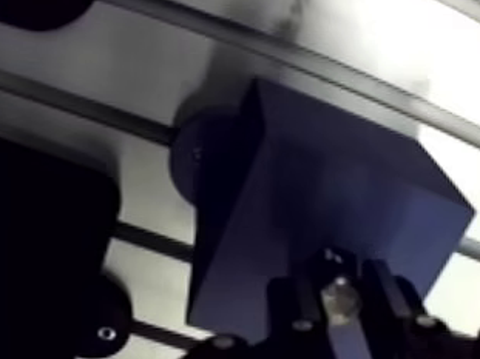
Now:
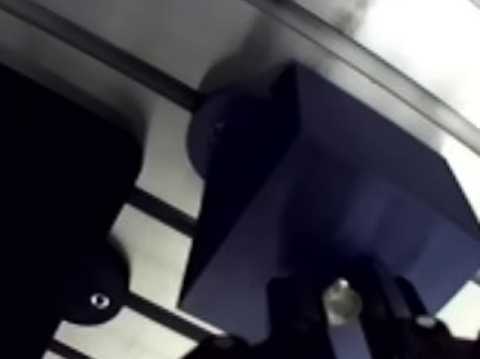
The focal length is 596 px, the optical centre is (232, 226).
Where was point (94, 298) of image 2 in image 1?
[102, 331]
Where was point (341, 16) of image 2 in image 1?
[280, 24]
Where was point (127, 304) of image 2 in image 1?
[133, 332]
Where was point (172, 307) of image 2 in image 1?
[179, 327]
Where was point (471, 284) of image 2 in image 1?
[464, 258]
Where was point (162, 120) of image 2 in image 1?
[136, 156]
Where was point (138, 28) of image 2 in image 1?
[91, 73]
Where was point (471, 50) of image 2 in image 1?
[416, 31]
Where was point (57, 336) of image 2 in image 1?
out of view
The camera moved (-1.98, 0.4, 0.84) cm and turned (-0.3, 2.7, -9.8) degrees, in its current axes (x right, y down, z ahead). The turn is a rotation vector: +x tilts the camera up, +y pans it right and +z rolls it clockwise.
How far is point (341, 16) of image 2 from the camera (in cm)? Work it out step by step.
Same point in image 1: (280, 24)
Lens distortion: too large to triangulate
Depth by eye ≈ 21.3 cm
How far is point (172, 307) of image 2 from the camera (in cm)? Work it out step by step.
Same point in image 1: (179, 327)
Lens distortion: small
Corrected for the turn = (179, 327) rotated by (0.3, -2.7, 9.8) degrees = (134, 311)
Shift in x = 134 − 172 = -38 px
Pixels from centre = 134 − 232 = -98 px
Depth = (focal length × move right − pixels from centre × move ahead) / shift = (596 × (-1.98) − (-98) × 0.84) / (-38) = (-1180.08 − (-82.32)) / (-38) = -1097.76 / (-38) = 28.9 cm
